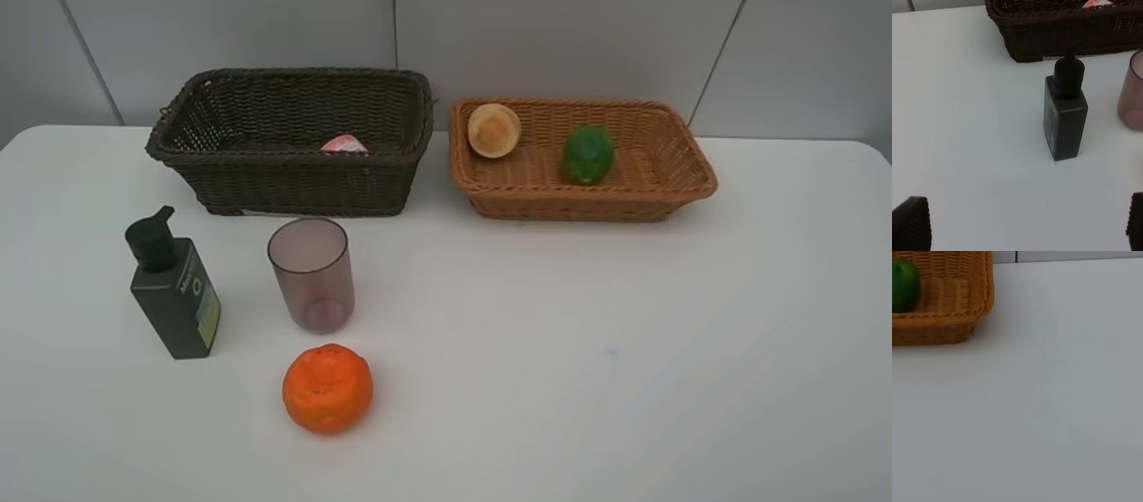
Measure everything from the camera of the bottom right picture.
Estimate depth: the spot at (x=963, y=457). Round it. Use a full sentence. The z-distance from the camera to the spot at (x=963, y=457) is 43 cm.
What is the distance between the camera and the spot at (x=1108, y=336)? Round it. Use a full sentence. The estimated depth of the spot at (x=1108, y=336) from the camera is 56 cm.
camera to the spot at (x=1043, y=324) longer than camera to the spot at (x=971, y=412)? Yes
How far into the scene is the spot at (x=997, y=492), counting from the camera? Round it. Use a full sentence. Along the camera's viewing axis, the spot at (x=997, y=492) is 40 cm out.
